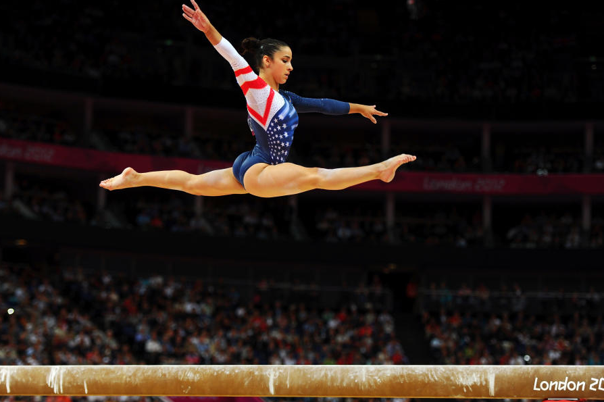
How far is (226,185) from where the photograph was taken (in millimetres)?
14499

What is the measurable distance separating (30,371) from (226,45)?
3171mm

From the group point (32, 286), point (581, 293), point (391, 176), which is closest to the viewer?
point (391, 176)

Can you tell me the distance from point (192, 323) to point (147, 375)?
1339 inches

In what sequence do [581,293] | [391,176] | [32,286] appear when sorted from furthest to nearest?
1. [581,293]
2. [32,286]
3. [391,176]

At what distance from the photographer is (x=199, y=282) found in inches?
2115

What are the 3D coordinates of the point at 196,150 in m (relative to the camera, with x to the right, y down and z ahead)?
(-3.90, -1.88, 60.27)

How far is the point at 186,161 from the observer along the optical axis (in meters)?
57.6

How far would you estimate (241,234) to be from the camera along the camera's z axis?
56.6 metres

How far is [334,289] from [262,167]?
137 ft

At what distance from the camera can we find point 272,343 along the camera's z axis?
46.5m

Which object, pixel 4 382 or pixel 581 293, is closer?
pixel 4 382

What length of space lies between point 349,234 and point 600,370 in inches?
1855

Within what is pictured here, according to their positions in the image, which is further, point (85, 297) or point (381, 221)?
point (381, 221)

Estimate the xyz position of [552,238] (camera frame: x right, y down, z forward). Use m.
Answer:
(9.23, 1.37, 59.86)

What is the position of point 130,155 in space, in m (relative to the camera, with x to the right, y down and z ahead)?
(-6.03, -1.62, 57.08)

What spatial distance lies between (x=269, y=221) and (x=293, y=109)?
44925mm

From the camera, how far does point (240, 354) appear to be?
44815 millimetres

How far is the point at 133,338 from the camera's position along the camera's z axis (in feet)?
147

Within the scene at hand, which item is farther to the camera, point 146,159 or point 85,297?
point 146,159

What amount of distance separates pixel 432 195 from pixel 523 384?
51142 millimetres

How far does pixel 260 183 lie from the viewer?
13734mm

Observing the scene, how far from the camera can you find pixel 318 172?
43.8 feet
